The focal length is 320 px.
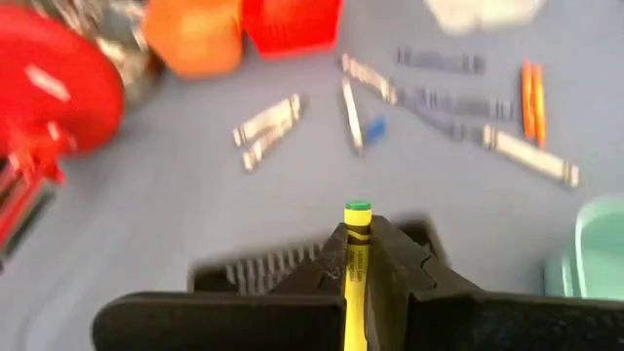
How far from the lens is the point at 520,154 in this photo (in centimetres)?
27.1

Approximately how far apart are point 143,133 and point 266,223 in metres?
0.183

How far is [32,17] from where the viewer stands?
23.5 centimetres

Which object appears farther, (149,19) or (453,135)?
(149,19)

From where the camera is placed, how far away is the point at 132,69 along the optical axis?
1.142 ft

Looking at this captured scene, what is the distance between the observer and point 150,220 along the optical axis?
0.925 feet

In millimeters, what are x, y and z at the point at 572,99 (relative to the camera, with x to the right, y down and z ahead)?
(248, -76, 299)

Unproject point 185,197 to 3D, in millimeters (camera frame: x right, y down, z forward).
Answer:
(-119, 17, 291)

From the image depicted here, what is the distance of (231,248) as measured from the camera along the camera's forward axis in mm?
260

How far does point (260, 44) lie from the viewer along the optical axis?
359mm

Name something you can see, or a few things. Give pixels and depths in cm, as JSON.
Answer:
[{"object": "yellow crayon", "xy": [356, 278], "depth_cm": 9.2}]

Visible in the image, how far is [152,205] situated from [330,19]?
0.861 ft

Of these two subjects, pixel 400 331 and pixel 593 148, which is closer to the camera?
pixel 400 331

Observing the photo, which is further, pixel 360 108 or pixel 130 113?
pixel 130 113

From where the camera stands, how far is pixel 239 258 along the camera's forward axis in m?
0.210

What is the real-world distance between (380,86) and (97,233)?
0.306m

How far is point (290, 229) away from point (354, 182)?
0.228 feet

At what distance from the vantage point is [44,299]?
0.255m
